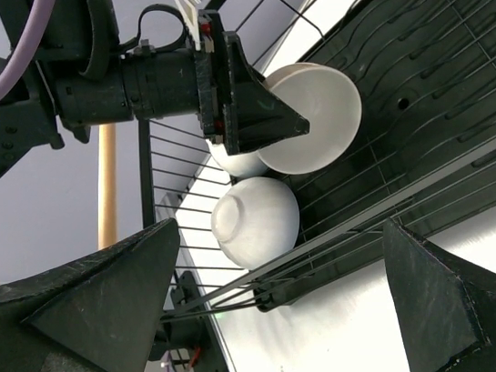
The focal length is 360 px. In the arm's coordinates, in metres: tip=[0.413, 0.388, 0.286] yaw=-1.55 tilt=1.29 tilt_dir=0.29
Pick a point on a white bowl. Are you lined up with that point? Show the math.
White bowl: at (255, 217)
Where the gripper would land if lowered straight down: (475, 265)
Gap right in the image ≈ -0.191 m
Gap up in the image ≈ 0.056 m
Image right, in the arm's axes = (cos(yaw), sin(yaw)) = (cos(-1.55), sin(-1.55)) = (0.021, -1.000)
Image up, in the arm's axes = (-sin(yaw), cos(yaw)) = (1.000, 0.021)
Move = gap right × image right + gap up × image up = -0.191 × (0.021, -1.000) + 0.056 × (1.000, 0.021) = (0.052, 0.192) m
New position = tip + move = (0.413, 0.388) + (0.052, 0.192) = (0.465, 0.580) m
Length of the move = √(0.052² + 0.192²) = 0.199 m
Lined up (within 0.02 m)? 0.199 ≥ 0.02, so no
